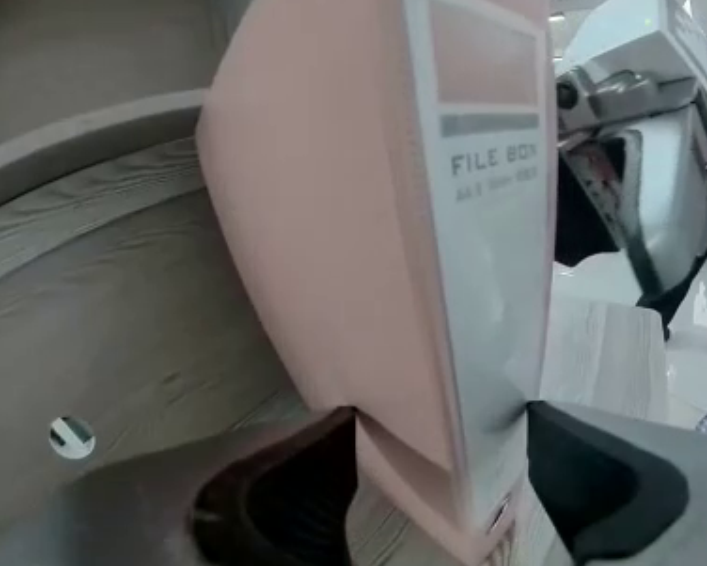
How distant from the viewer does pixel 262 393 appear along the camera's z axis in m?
0.39

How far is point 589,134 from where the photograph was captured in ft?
0.36

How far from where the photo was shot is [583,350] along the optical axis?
28.4 centimetres

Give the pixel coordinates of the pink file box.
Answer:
(380,147)

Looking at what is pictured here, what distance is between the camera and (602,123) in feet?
0.32

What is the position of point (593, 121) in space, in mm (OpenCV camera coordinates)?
(124, -89, 103)

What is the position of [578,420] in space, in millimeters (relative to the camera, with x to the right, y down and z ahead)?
(54, 37, 54)

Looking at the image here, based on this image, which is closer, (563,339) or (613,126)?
(613,126)

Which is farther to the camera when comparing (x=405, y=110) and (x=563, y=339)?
(x=563, y=339)

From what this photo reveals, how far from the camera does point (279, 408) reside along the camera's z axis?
0.38 metres

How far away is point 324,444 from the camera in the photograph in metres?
0.07

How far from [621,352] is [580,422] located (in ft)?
1.14

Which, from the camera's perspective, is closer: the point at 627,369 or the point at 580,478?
the point at 580,478

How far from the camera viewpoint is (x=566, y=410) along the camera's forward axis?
0.201 ft

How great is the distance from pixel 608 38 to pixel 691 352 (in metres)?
1.89

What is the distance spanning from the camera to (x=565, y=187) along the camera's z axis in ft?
0.43

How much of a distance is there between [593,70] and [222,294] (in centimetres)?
38.8

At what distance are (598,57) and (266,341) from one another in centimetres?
42.3
